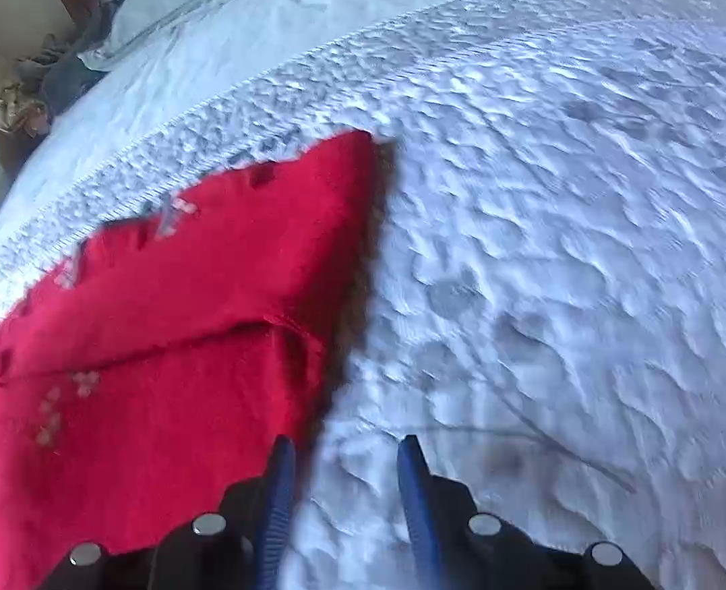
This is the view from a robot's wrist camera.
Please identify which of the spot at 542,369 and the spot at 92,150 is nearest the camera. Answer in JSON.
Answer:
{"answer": "spot at 542,369"}
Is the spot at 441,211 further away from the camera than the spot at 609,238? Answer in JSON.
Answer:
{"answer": true}
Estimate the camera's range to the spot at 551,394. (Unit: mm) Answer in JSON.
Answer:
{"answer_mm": 130}
